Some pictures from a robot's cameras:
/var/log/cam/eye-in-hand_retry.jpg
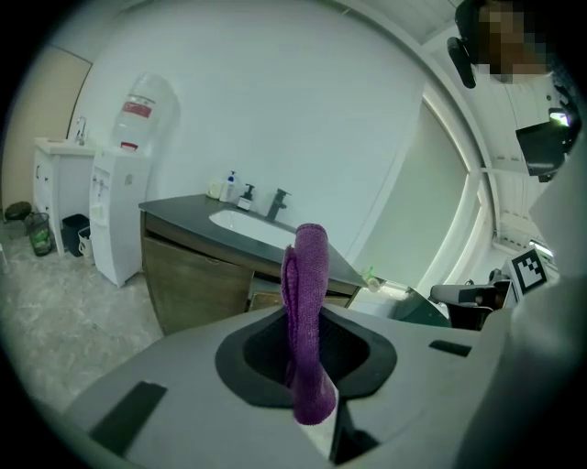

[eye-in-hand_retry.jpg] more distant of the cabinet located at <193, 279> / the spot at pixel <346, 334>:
The cabinet located at <193, 279>.
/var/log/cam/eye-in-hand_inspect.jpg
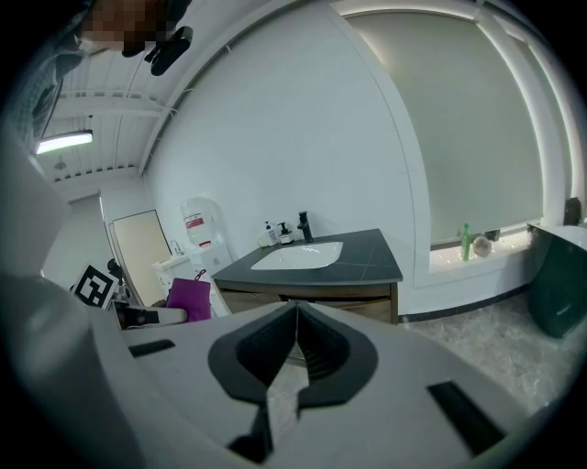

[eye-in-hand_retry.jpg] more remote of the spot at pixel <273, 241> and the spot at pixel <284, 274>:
The spot at pixel <273, 241>.
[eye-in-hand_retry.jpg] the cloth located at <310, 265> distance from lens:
0.095 metres.
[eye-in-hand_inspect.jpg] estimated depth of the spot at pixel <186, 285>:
0.208 metres.
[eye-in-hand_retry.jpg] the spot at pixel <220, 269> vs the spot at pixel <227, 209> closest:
The spot at pixel <220, 269>.
